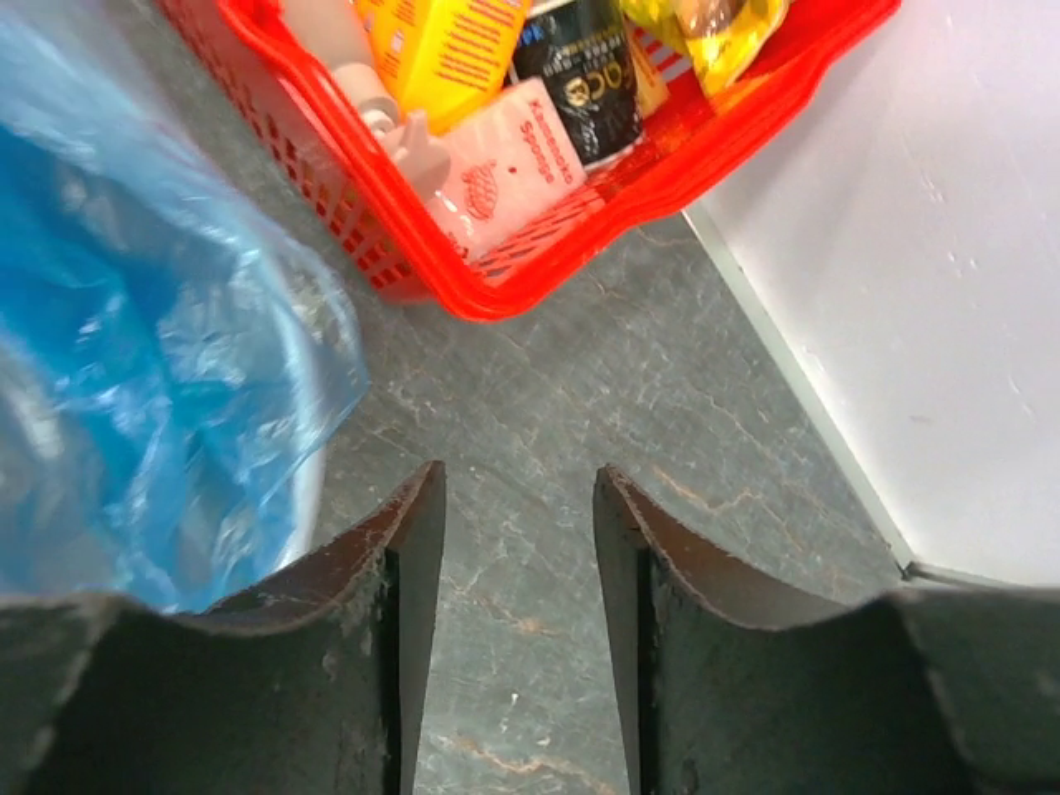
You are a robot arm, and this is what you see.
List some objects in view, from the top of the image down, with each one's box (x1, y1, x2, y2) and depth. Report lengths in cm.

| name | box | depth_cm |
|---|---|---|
| red plastic basket | [157, 0, 901, 321] | 28.6 |
| blue plastic bag | [0, 0, 368, 611] | 20.8 |
| black container | [510, 0, 643, 169] | 39.8 |
| yellow box | [356, 0, 532, 134] | 36.1 |

